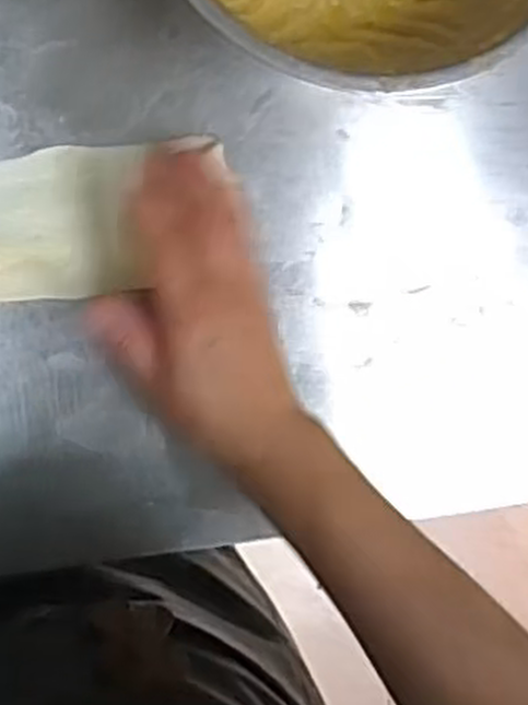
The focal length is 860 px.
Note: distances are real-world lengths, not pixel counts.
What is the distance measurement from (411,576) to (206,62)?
28.5 centimetres

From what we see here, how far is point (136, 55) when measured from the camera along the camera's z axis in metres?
0.46

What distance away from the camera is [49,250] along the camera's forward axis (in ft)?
1.50

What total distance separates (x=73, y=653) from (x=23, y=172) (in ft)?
0.80

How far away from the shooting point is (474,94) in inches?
20.28

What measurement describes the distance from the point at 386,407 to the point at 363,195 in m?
0.13

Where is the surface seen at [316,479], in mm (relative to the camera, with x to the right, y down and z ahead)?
(24, 59, 433)

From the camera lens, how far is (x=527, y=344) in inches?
21.49

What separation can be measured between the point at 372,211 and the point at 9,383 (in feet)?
0.75

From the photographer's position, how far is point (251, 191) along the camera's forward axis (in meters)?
0.49

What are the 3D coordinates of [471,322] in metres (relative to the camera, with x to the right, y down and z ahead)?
(0.122, -0.020, 0.538)

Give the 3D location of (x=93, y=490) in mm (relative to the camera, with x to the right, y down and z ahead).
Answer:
(-97, 76, 493)

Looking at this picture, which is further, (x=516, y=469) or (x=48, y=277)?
(x=516, y=469)

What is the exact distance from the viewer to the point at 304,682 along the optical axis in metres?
0.56

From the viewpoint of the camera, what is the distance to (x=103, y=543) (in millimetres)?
505

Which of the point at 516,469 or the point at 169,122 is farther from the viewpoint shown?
the point at 516,469

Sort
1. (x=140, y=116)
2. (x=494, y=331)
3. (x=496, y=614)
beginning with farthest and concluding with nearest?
(x=494, y=331)
(x=140, y=116)
(x=496, y=614)

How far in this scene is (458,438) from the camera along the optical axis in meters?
0.55

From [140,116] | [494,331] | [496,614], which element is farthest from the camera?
[494,331]

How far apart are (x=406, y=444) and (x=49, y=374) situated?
214 millimetres

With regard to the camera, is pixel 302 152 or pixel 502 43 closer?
pixel 502 43

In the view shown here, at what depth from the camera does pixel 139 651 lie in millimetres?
409

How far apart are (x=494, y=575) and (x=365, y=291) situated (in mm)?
1109
